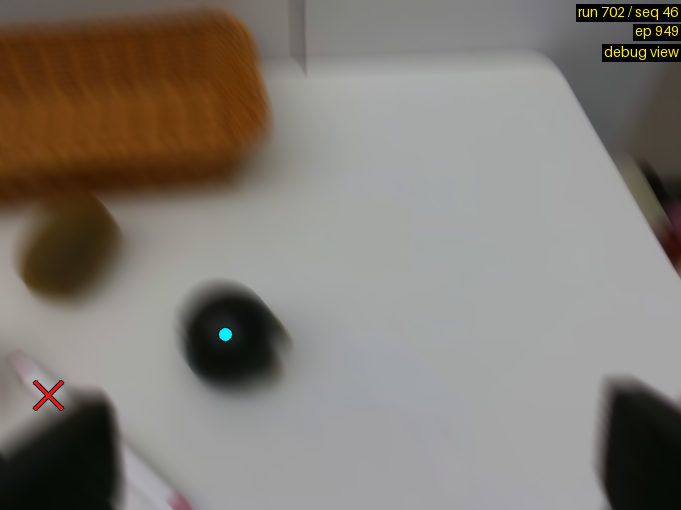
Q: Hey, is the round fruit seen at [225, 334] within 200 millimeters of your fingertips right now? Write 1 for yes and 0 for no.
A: 0
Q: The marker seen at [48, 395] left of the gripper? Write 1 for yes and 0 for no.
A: 1
